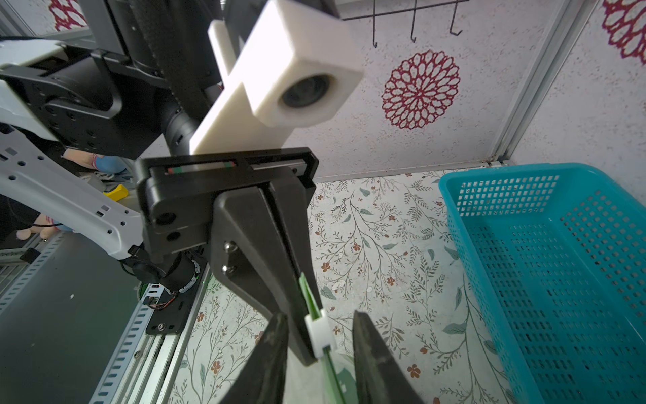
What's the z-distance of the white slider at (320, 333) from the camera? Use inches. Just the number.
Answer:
4
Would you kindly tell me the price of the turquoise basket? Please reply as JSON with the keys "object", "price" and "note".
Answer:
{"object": "turquoise basket", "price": null, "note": "The price can't be told from the photo."}
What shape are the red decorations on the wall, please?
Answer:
They are round, with a lacy, flower-like pattern.
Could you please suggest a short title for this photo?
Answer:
Robot Gripper at a Floral-Patterned Table
